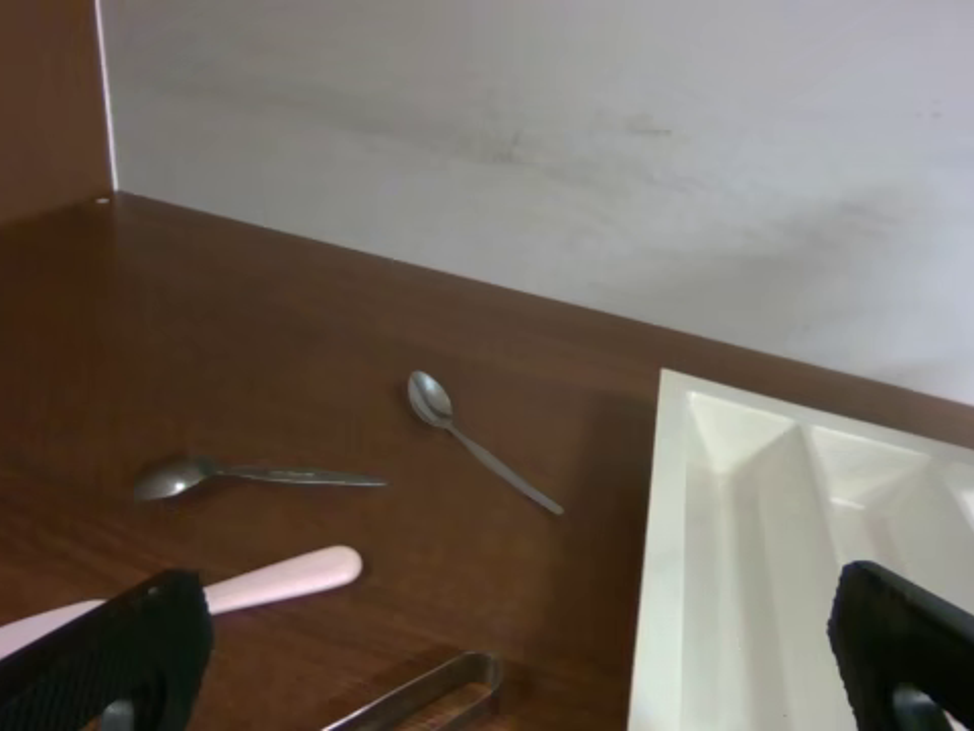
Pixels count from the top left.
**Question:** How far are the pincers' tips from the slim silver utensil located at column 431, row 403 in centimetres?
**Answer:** 35 cm

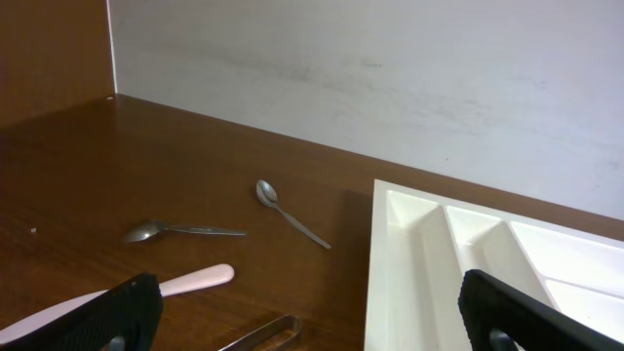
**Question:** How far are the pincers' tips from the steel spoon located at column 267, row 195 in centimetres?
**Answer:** 35 cm

